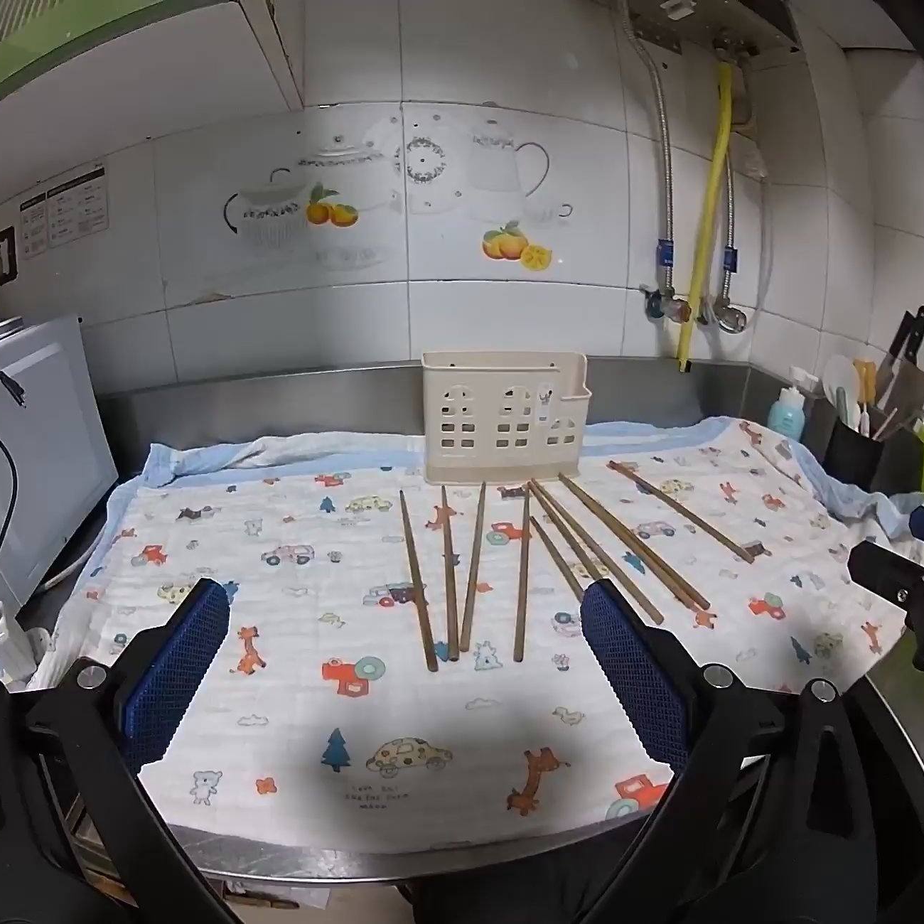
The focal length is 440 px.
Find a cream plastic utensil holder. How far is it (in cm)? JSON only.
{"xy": [500, 415], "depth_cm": 47.0}
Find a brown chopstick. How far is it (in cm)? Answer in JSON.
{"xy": [615, 466], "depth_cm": 53.0}
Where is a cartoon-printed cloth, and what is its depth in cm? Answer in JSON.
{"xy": [319, 733], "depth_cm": 24.0}
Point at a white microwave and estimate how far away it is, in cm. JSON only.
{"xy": [54, 438], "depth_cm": 38.0}
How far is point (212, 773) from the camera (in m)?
0.203
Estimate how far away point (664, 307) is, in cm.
54.2
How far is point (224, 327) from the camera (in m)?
0.533
